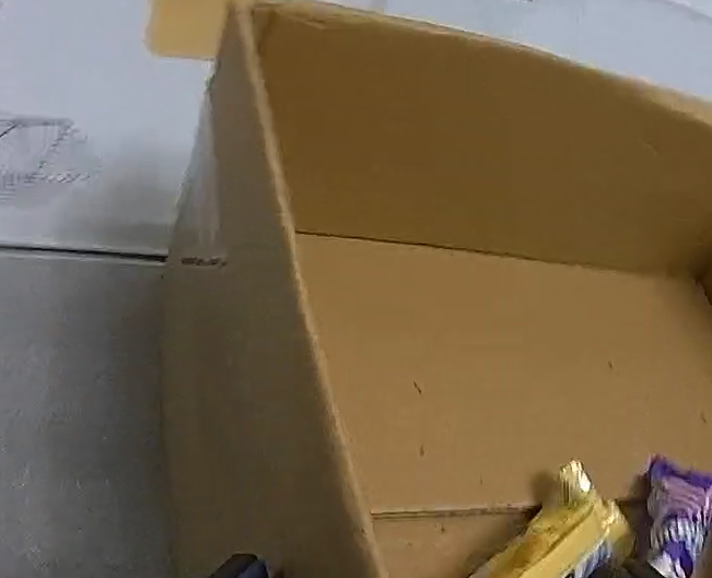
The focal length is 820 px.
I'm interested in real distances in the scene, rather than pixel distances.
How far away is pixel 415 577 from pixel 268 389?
0.098m

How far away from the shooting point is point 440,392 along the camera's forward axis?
28.9 cm

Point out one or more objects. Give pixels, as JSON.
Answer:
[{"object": "open cardboard box", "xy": [296, 328]}]

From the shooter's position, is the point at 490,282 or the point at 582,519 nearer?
the point at 582,519

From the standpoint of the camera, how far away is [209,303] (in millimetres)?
213

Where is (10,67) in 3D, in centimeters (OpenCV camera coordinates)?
(-17.3, -11.3, 37.1)

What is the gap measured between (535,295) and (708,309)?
0.363 ft

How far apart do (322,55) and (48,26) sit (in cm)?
19.5

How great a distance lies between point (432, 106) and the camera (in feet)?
0.962

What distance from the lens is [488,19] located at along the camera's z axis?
1.552 feet

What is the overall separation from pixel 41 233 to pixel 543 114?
0.695 ft

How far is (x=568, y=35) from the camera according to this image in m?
0.494

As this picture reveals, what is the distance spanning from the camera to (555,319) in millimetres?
340

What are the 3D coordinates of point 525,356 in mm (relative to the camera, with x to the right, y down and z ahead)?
(67, 27, 317)

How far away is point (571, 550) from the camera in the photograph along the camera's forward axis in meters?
0.222

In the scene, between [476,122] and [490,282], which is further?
[490,282]

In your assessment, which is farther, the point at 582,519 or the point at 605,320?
the point at 605,320

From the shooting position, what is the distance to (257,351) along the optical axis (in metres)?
0.169
